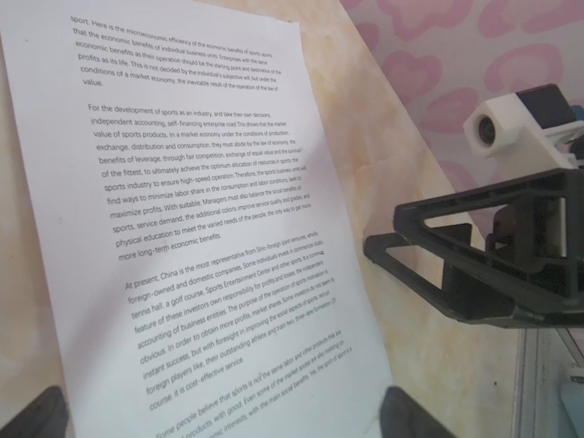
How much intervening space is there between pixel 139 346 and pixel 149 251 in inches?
1.61

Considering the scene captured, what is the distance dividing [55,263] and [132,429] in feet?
0.244

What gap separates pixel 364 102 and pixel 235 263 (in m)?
0.211

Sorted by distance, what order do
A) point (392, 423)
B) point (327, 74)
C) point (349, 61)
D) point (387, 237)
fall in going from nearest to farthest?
1. point (392, 423)
2. point (387, 237)
3. point (327, 74)
4. point (349, 61)

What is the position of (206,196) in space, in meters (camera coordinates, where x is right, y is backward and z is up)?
(-0.049, -0.183, 0.012)

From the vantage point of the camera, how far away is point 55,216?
0.412 feet

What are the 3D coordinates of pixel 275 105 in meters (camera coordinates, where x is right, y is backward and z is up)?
(-0.014, -0.240, 0.076)

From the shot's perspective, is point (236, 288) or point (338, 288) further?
point (338, 288)

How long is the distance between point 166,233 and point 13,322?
0.074m

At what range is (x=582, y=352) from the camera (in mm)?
575

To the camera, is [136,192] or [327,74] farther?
[327,74]

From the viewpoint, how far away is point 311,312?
0.730 ft

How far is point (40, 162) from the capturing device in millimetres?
125

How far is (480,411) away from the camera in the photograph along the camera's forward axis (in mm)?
345

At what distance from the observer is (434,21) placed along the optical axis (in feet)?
1.261

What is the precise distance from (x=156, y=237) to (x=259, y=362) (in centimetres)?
8.7

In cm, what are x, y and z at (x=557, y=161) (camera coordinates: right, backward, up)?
(15.1, -23.5, 3.2)

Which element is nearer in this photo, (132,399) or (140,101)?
(132,399)

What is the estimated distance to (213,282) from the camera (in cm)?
17.5

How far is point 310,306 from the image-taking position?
0.731 feet

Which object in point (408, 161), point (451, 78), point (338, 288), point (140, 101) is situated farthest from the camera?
point (451, 78)

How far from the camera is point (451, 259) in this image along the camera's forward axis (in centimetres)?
20.1

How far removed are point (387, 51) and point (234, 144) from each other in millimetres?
288
